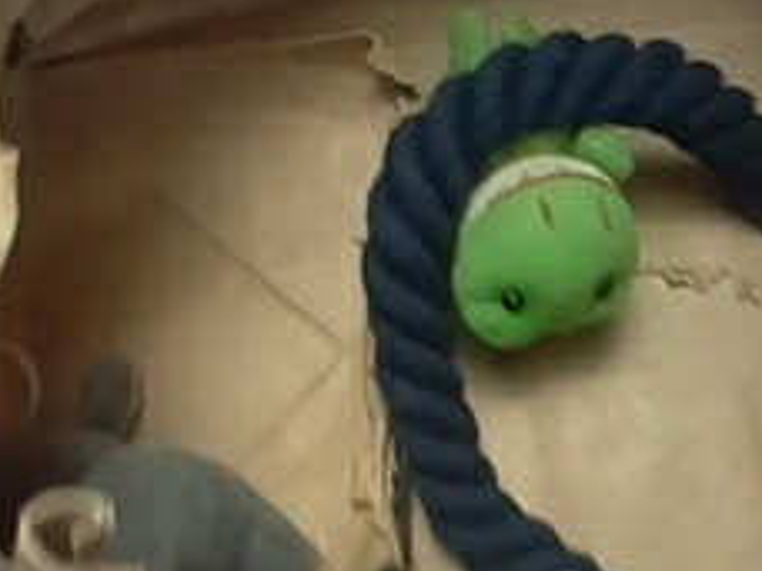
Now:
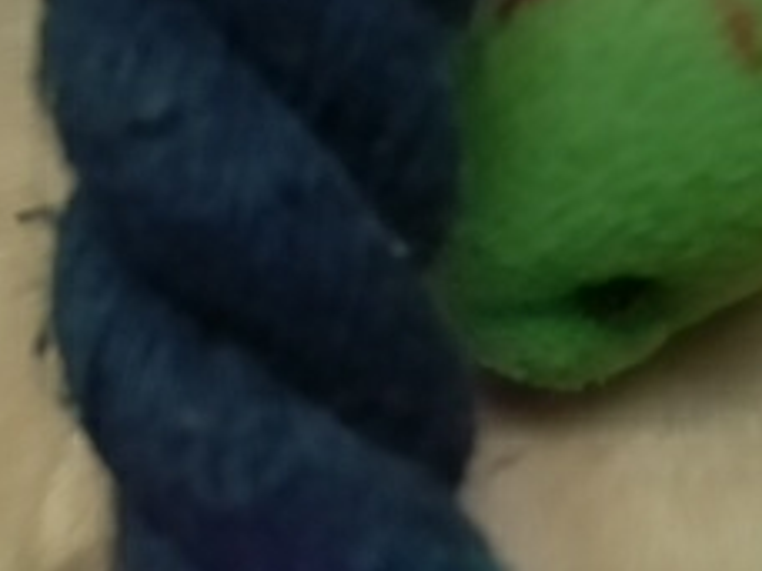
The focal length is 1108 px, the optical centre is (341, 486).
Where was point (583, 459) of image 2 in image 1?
[547, 436]
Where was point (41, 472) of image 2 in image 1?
[360, 433]
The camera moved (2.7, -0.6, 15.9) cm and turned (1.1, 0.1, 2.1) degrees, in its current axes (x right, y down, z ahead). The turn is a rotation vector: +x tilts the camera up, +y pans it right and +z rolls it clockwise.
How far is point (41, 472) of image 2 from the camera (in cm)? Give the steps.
Match in image 1: (360, 433)
Lens distortion: small
With the camera's turn undone = (360, 433) rotated by (-1.1, -0.1, -2.1) degrees = (356, 454)
Parallax in x = 356 - 41 = 315 px
Pixels from centre = 356 - 341 = 15 px
Depth = (focal length · move right - pixels from centre · move ahead) / parallax = (1108 · 2.7 - 15 · 15.9) / 315 = (2991.6 - 238.5) / 315 = 2753.1 / 315 = 8.7 cm
